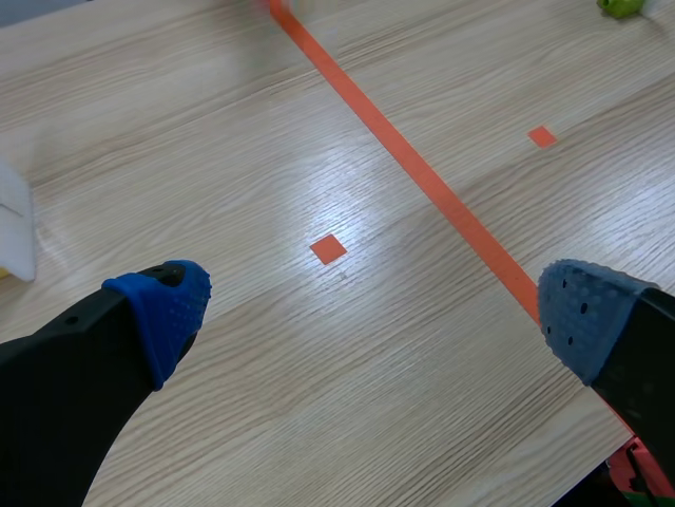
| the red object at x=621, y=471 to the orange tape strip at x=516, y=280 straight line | 5.2 inches |
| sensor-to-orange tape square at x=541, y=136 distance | 13.5 inches |
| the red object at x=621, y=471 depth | 9.9 inches |
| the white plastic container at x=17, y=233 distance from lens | 11.3 inches |
